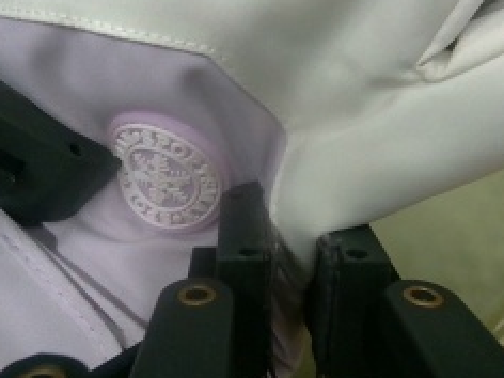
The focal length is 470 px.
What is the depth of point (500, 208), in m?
0.200
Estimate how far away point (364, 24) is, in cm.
7.0
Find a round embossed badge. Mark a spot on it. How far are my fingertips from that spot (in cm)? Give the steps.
Where the fingertips would meet: at (273, 229), depth: about 11.2 cm
Round embossed badge: at (169, 176), depth: about 8.8 cm
Forward = object depth - fingertip depth = 8.8 - 11.2 = -2.4 cm
Right of the fingertips: about -2.1 cm
Down from the fingertips: about -1.2 cm
Total distance = sqrt(forward^2 + right^2 + down^2) = sqrt((-2.4)^2 + (-2.1)^2 + (-1.2)^2) = 3.4 cm
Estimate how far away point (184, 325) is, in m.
0.061
